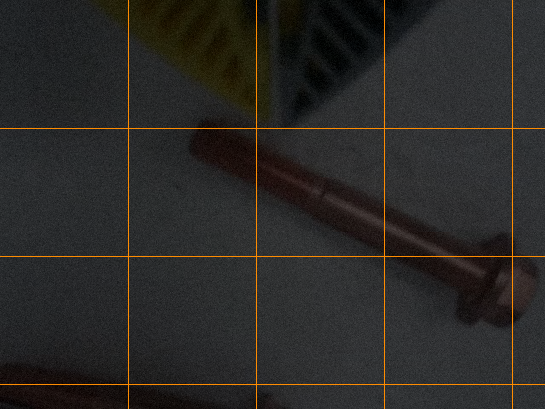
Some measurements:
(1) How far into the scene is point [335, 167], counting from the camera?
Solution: 142 millimeters.
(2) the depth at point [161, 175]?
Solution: 144 millimeters.
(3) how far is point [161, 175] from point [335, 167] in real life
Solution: 64 millimeters.
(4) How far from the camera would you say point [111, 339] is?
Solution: 147 millimeters.
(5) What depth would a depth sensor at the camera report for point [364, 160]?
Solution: 141 millimeters.
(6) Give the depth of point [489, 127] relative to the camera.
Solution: 138 millimeters.
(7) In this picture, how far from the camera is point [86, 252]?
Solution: 145 millimeters.
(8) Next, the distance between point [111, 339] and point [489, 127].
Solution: 158 millimeters.
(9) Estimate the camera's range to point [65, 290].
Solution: 147 millimeters.
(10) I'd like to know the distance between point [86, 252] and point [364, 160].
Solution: 109 millimeters.
